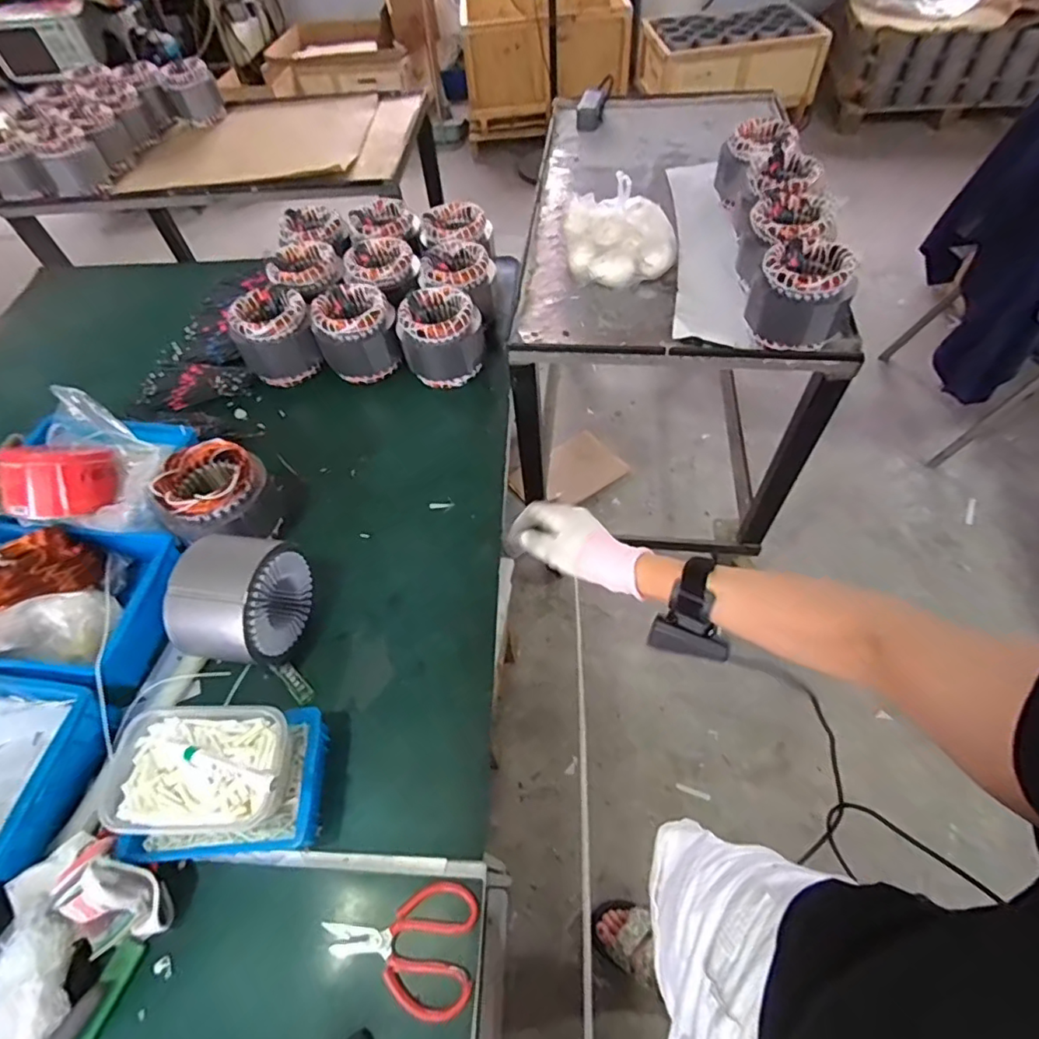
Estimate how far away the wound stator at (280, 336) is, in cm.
101.8
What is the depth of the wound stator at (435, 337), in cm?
100.3
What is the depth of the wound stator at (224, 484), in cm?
80.8
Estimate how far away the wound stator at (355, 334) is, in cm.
101.1
